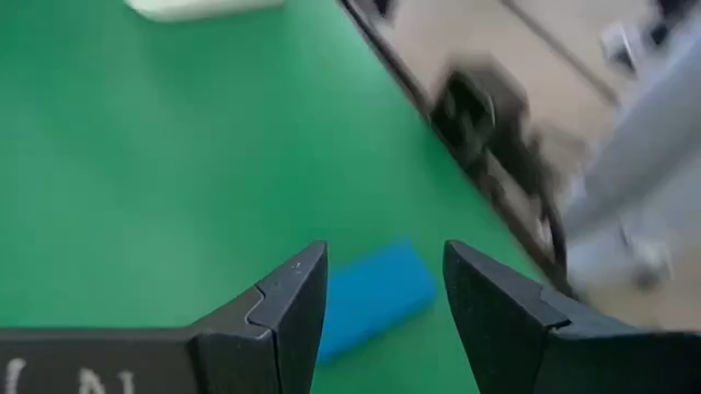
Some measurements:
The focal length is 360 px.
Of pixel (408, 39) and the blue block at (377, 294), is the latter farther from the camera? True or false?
false

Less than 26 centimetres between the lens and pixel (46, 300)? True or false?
true

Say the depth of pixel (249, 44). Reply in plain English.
Relative to the camera, pixel (249, 44) sits at a depth of 26.2 centimetres.

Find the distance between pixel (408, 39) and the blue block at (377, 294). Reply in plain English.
Taking depth into account, pixel (408, 39) and the blue block at (377, 294) are 172.1 centimetres apart.

